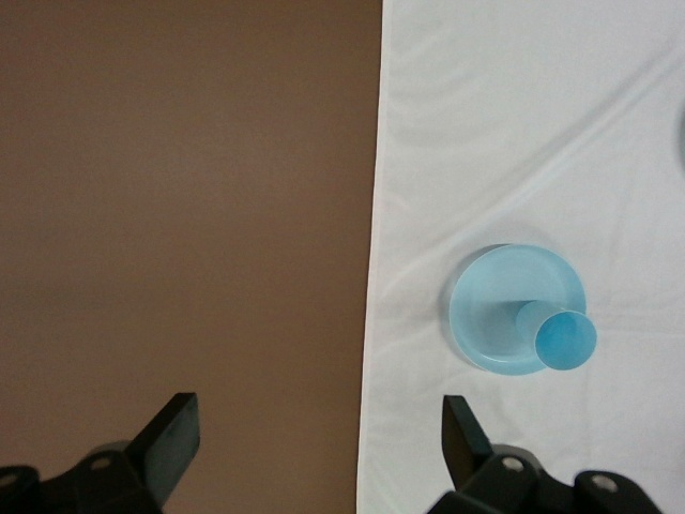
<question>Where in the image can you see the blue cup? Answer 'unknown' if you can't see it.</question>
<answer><565, 338></answer>
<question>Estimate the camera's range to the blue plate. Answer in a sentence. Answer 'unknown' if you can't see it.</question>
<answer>It's 573 millimeters away.</answer>
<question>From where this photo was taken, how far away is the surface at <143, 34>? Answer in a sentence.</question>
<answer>That's 536 millimeters.</answer>
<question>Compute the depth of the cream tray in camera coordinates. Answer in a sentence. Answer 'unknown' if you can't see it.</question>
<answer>unknown</answer>
